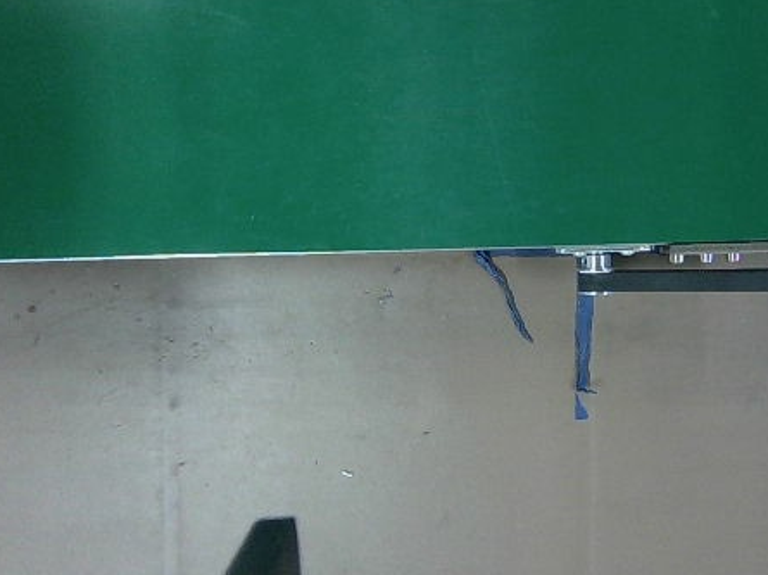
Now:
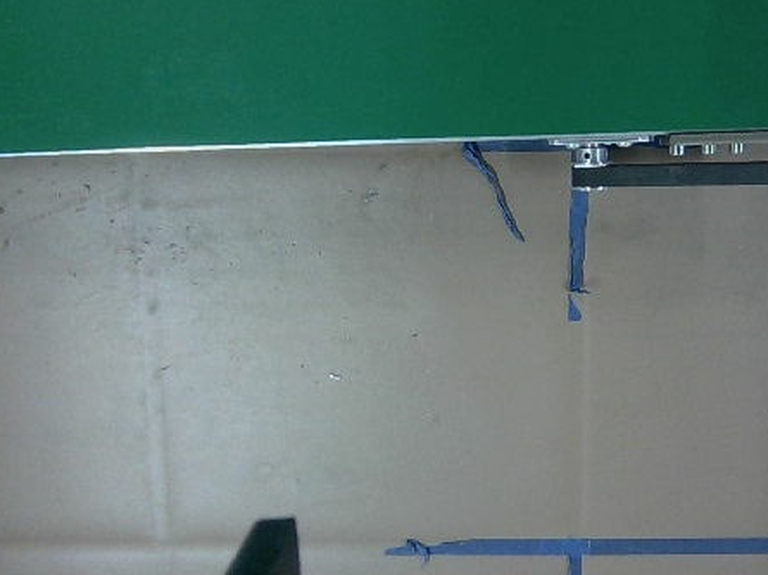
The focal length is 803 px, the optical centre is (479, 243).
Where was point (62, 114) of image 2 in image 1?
[102, 222]
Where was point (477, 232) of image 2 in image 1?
[487, 332]
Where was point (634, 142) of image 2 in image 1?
[636, 251]
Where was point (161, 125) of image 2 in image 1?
[194, 232]
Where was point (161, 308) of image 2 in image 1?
[181, 404]
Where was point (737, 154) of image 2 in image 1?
[734, 262]
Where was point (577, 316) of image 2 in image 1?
[584, 415]
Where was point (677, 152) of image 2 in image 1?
[677, 260]
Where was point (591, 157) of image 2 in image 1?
[595, 264]
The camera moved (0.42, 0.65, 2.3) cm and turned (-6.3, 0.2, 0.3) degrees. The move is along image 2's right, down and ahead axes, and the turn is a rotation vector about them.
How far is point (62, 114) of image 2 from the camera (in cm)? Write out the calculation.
Match in image 1: (102, 222)
Lens distortion: small
With the camera's turn undone = (102, 222) rotated by (6.3, -0.2, -0.3) degrees = (95, 135)
Shift in x = 95 − 62 = 33 px
Pixels from centre = 95 − 479 = -384 px
Depth = (focal length × move right − pixels from centre × move ahead) ÷ shift = (803 × 0.42 − (-384) × 2.3) ÷ 33 = (337.26 − (-883.2)) ÷ 33 = 1220.46 ÷ 33 = 37.0 cm
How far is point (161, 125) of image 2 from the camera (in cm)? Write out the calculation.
Match in image 1: (194, 232)
Lens distortion: small
With the camera's turn undone = (194, 232) rotated by (6.3, -0.2, -0.3) degrees = (188, 145)
Shift in x = 188 − 161 = 27 px
Pixels from centre = 188 − 479 = -291 px
Depth = (focal length × move right − pixels from centre × move ahead) ÷ shift = (803 × 0.42 − (-291) × 2.3) ÷ 27 = (337.26 − (-669.3)) ÷ 27 = 1006.56 ÷ 27 = 37.3 cm
